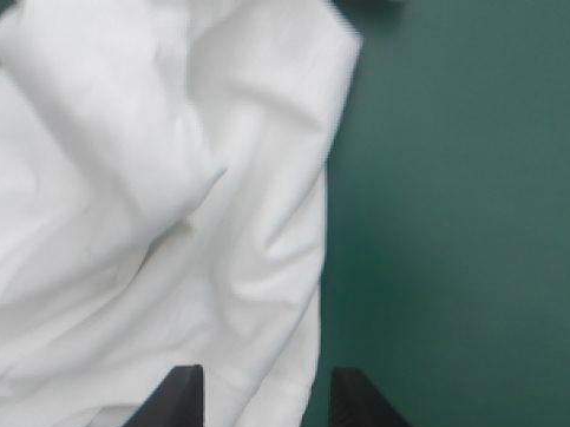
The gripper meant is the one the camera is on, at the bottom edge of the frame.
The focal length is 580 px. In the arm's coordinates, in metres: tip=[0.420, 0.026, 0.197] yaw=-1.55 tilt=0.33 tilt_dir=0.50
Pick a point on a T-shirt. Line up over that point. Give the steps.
T-shirt: pixel (95, 236)
Where the gripper would land: (303, 322)
Error right in the picture: about -0.080 m
Error up in the picture: about 0.031 m
Picture right, in the arm's axes = (cos(yaw), sin(yaw)) = (cos(-1.55), sin(-1.55)) = (0.021, -1.000)
Picture up, in the arm's axes = (-sin(yaw), cos(yaw)) = (1.000, 0.021)
Move = error right * picture right + error up * picture up = -0.080 * (0.021, -1.000) + 0.031 * (1.000, 0.021) = (0.029, 0.081) m
Goal = tip + move = (0.420, 0.026) + (0.029, 0.081) = (0.449, 0.107) m
Distance to move = sqrt(0.029^2 + 0.081^2) = 0.086 m
Lined up to begin with (within 0.02 m)? 0.086 >= 0.02, so no
